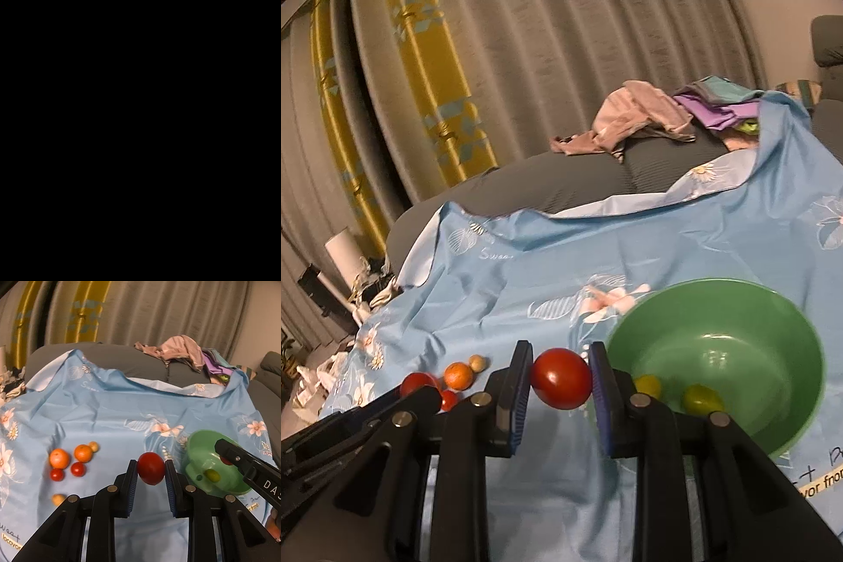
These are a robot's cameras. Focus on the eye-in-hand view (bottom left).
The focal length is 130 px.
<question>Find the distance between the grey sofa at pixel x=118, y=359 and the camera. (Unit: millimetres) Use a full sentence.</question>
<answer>Measured from the camera, the grey sofa at pixel x=118, y=359 is 570 millimetres away.</answer>
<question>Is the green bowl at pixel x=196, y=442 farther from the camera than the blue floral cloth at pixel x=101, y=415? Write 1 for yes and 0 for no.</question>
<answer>0</answer>
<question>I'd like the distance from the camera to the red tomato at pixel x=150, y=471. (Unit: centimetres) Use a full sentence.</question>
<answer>The z-distance from the camera to the red tomato at pixel x=150, y=471 is 10.7 centimetres.</answer>
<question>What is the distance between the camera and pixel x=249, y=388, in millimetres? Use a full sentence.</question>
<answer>The z-distance from the camera to pixel x=249, y=388 is 669 millimetres.</answer>
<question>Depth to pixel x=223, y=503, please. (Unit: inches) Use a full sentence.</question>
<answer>Pixel x=223, y=503 is at a depth of 2.2 inches.</answer>
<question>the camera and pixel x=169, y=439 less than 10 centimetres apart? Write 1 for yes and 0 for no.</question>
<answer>0</answer>
